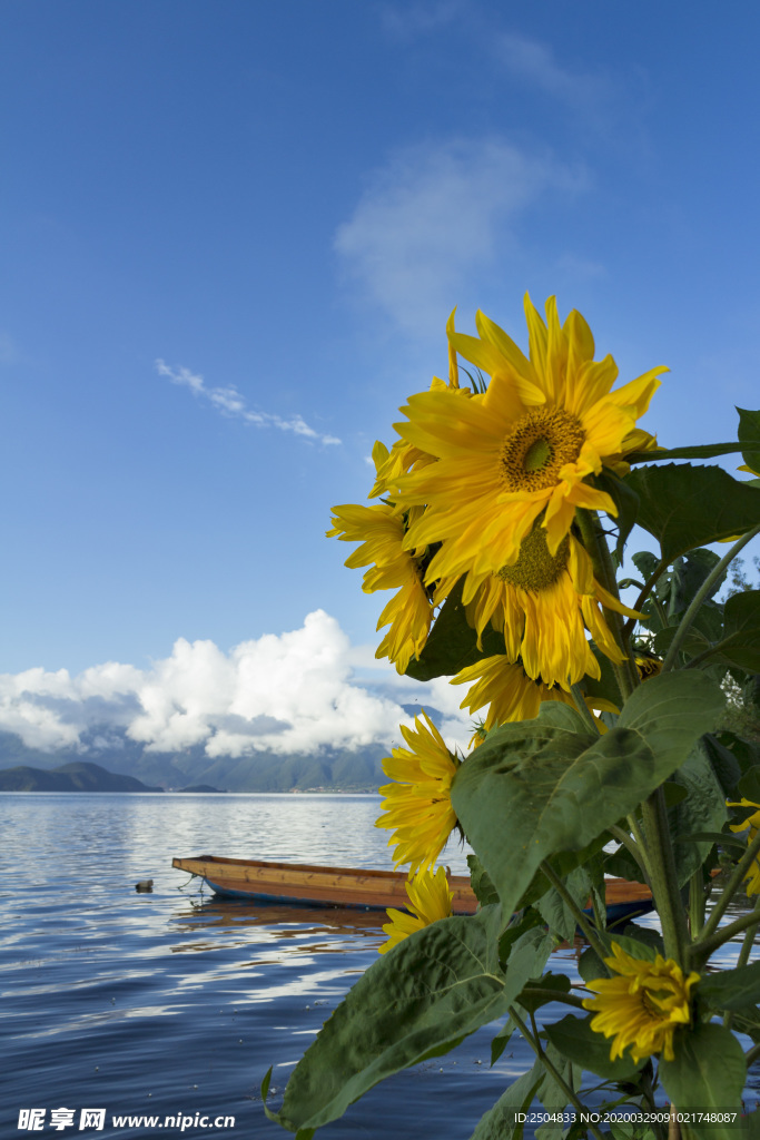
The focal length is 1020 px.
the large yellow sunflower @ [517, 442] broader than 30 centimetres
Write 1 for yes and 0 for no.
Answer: 0
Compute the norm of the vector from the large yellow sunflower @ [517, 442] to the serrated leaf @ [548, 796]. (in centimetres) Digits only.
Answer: 26.3
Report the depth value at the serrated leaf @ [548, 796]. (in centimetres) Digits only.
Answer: 65.2
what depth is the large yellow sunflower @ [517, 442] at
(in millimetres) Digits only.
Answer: 760
